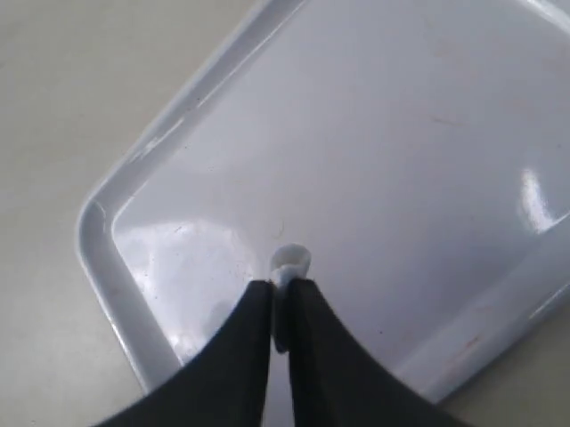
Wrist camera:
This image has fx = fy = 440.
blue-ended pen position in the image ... not in view
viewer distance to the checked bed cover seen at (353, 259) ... checked bed cover not found
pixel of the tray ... (401, 133)
